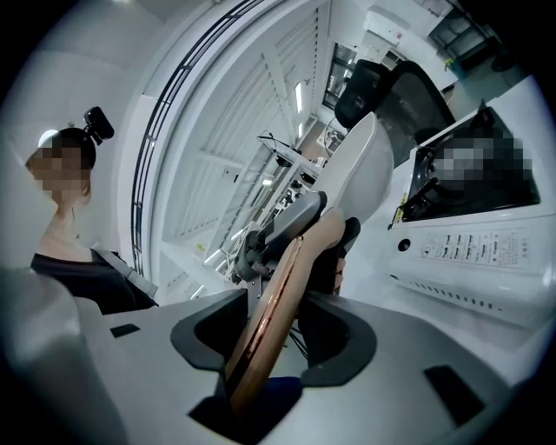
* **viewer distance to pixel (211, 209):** 129.7 in
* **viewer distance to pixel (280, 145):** 43.7 in
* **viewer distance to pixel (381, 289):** 8.6 in
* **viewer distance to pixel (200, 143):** 64.7 in
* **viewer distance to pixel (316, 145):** 146.3 in
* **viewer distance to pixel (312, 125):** 140.1 in
